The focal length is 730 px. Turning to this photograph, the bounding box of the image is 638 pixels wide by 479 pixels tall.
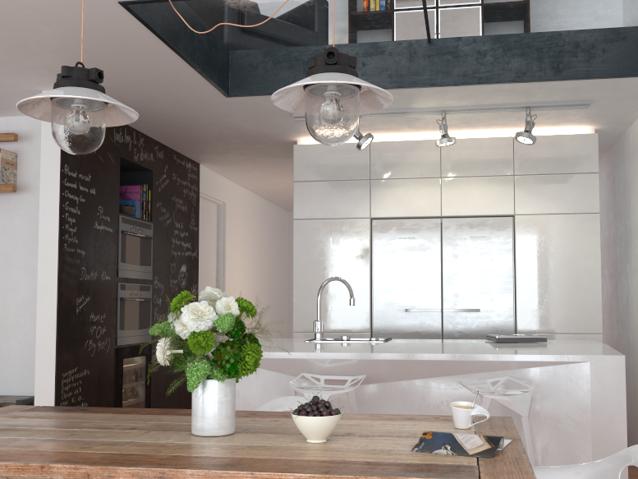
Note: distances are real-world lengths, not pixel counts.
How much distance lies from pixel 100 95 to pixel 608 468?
1.95 m

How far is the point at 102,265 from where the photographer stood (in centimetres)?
521

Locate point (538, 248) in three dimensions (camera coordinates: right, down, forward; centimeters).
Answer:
(169, 7, 555)

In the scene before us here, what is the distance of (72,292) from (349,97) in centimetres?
324

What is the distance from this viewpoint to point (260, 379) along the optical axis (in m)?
3.97

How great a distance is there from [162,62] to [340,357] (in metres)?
1.95

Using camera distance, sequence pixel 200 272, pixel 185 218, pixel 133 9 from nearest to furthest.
pixel 133 9 → pixel 185 218 → pixel 200 272

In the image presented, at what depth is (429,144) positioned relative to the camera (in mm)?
5791

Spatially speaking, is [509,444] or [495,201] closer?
[509,444]

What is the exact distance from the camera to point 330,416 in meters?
2.01

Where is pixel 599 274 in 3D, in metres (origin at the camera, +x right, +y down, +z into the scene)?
(2.13, 0.26, 5.45)

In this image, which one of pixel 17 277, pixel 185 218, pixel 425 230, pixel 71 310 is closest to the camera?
pixel 71 310

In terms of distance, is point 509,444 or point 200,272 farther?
point 200,272

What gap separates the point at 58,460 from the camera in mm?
1829

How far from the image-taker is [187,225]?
22.4 feet

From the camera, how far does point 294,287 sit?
232 inches

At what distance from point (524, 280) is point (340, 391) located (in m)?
2.51

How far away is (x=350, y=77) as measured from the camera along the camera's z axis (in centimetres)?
212

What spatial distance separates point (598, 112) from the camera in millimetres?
5209

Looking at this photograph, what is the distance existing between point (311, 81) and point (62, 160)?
10.3ft

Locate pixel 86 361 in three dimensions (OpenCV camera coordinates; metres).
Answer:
(-1.57, 0.82, 4.97)

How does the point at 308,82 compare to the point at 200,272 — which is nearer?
the point at 308,82

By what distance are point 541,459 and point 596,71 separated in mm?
2341
